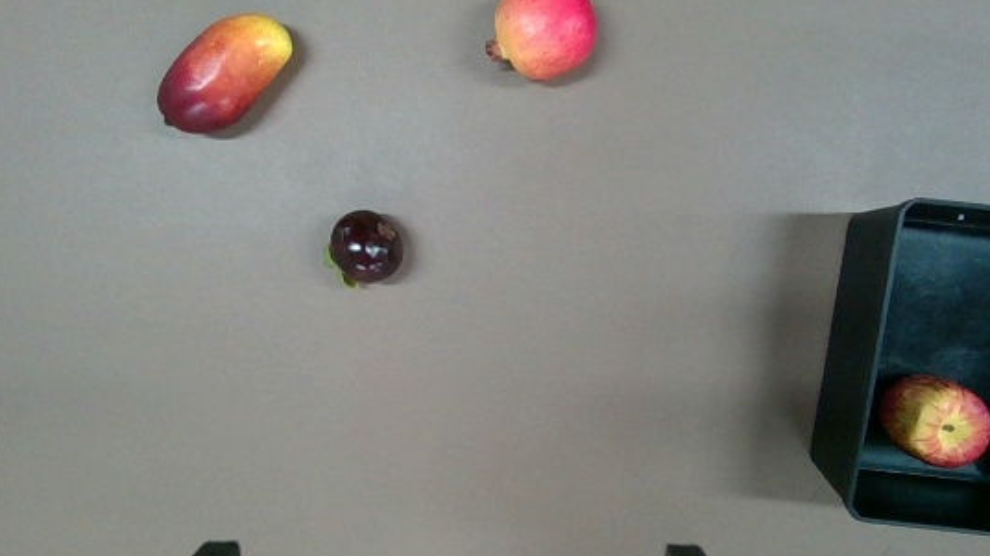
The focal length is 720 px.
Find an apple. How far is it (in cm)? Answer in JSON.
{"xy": [937, 422], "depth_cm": 55.8}
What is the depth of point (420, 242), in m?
0.624
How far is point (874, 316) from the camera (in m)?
0.527
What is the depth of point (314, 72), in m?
0.609
